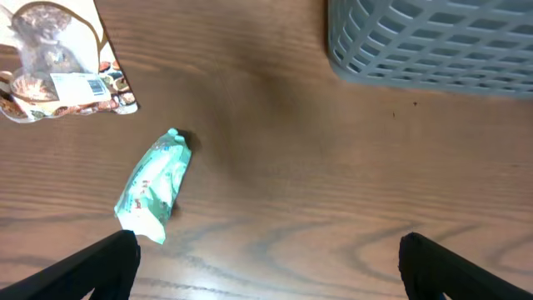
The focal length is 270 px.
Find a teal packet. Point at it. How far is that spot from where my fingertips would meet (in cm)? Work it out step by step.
Where the fingertips would meet: pixel (265, 246), depth ~ 9.5 cm
Teal packet: pixel (154, 187), depth ~ 27.4 cm
Forward = object depth - fingertip depth = 27.4 - 9.5 = 17.9 cm
Right of the fingertips ~ -11.5 cm
Down from the fingertips ~ 0.4 cm
Distance = sqrt(forward**2 + right**2 + down**2) = sqrt(17.9**2 + (-11.5)**2 + 0.4**2) = 21.3 cm
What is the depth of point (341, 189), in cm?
34.4
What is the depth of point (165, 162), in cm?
27.7
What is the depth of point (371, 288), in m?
0.32
